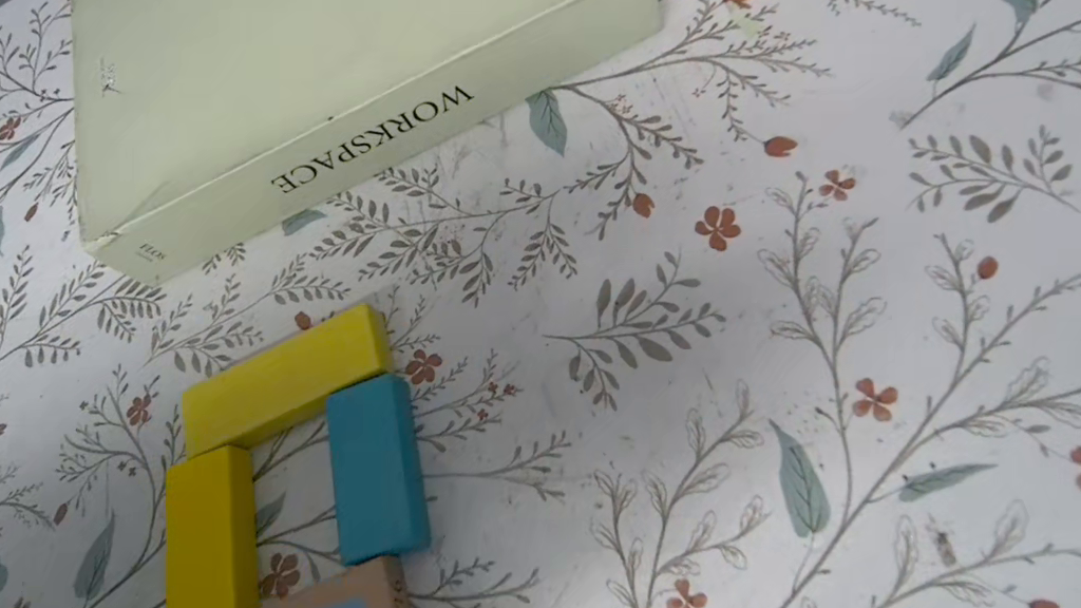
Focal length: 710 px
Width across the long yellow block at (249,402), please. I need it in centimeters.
~3.3 centimeters.
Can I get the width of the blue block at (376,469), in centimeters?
~3.3 centimeters.
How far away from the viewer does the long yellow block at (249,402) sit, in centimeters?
~29.0 centimeters.
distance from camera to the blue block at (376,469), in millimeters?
~263 millimeters.
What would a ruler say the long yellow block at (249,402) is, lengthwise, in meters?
~0.093 meters.
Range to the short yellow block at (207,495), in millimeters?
~279 millimeters.
